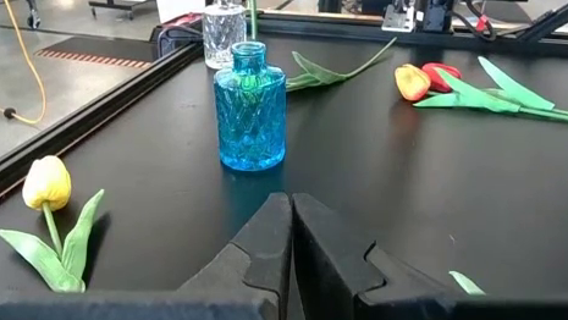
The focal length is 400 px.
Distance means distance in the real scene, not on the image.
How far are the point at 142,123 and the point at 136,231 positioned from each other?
0.174 metres

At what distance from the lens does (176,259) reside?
0.900 feet

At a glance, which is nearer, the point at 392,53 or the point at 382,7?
the point at 392,53

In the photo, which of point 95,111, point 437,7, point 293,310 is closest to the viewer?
point 293,310

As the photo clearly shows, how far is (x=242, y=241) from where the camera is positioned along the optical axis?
0.246ft

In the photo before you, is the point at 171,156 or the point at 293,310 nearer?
the point at 293,310

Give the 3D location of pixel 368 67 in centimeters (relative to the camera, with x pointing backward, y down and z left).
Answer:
(-58.2, -13.5, -12.2)

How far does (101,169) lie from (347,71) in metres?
0.362

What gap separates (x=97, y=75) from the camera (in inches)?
109.87

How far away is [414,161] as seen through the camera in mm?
380

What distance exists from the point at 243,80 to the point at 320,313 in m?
0.260

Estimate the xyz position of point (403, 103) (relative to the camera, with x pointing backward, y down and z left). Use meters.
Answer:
(-0.486, -0.069, -0.144)

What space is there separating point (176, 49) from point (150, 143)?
26.5 cm

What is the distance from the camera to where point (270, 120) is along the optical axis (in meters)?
0.335

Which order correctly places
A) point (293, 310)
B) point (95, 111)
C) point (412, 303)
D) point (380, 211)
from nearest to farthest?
1. point (412, 303)
2. point (293, 310)
3. point (380, 211)
4. point (95, 111)

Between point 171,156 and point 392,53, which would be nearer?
point 171,156

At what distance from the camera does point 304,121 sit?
1.460 ft

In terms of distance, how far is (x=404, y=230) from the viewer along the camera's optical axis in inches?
12.02

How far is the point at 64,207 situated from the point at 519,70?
602 millimetres

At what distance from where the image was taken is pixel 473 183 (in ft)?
1.165

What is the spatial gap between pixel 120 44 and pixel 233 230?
3505 mm

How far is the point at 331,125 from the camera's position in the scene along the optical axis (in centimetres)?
43.8

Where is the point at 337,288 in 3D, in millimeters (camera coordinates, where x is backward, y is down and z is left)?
(-69, 22, -9)
